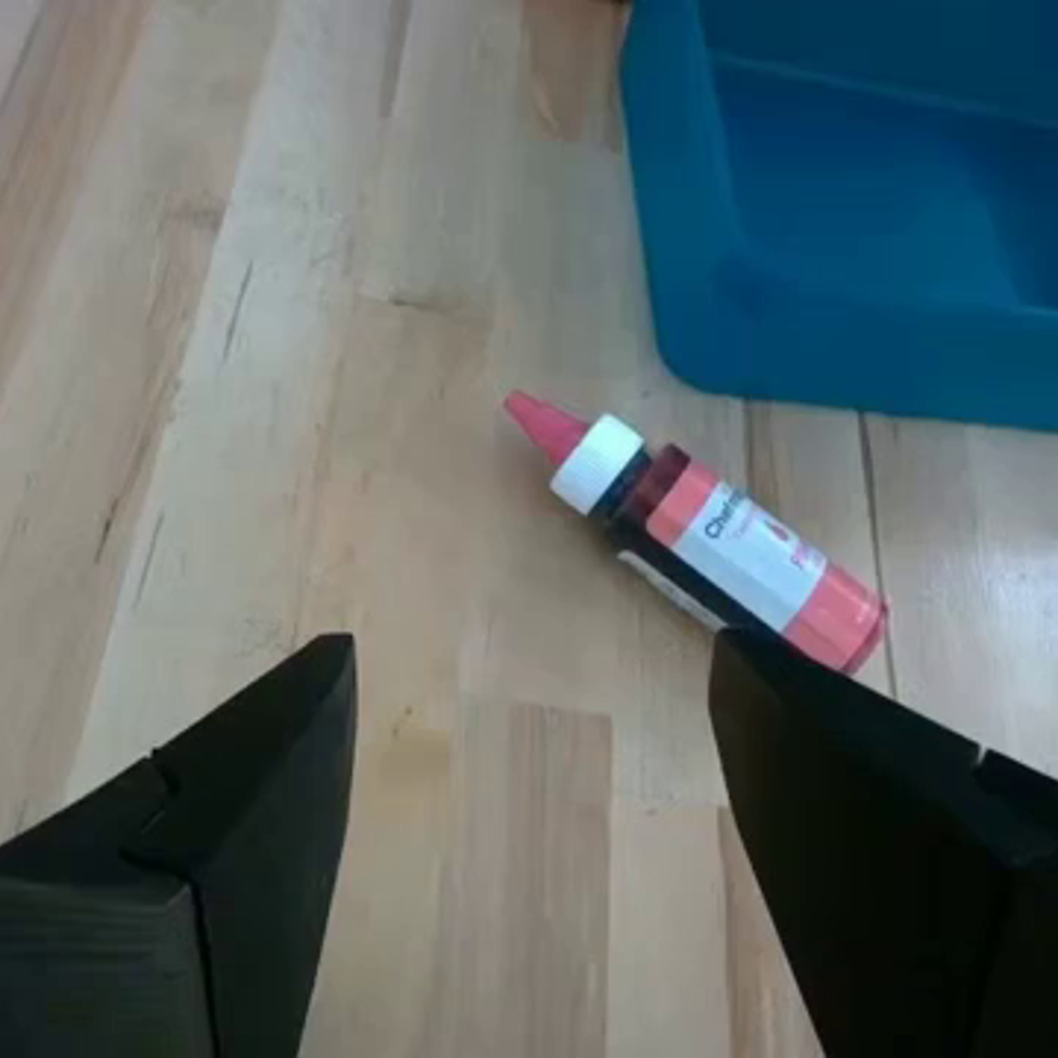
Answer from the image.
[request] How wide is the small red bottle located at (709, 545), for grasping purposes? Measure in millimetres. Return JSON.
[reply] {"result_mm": 32}
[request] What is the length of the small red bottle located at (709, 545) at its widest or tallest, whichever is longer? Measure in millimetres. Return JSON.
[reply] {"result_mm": 119}
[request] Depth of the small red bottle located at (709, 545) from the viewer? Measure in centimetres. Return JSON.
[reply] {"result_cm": 25}
